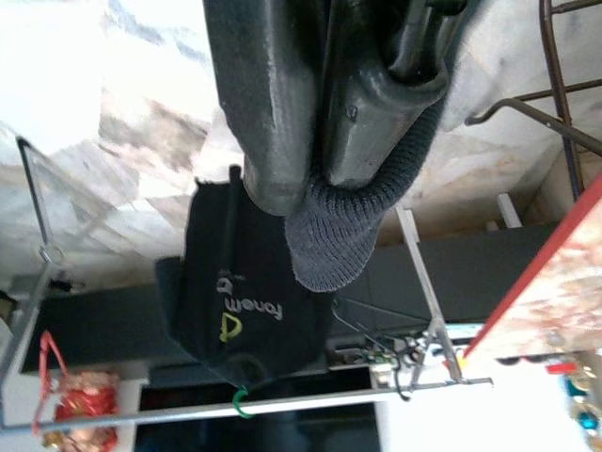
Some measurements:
The distance between the lens and the spot at pixel column 315, row 174 is 7.4cm.
The straight-line distance between the spot at pixel column 234, row 337 and the spot at pixel column 171, row 111 is 67.6cm.
The range from the camera to the spot at pixel column 171, row 111 is 108.4cm.
The spot at pixel column 153, row 47 is at a depth of 91.0cm.
Given the spot at pixel column 204, row 180 and the spot at pixel column 234, row 337, the farther one from the lens is the spot at pixel column 204, row 180.
The spot at pixel column 367, row 179 sits 7.3cm from the camera.
Measured from the camera, the spot at pixel column 368, row 165 is 6.7cm away.
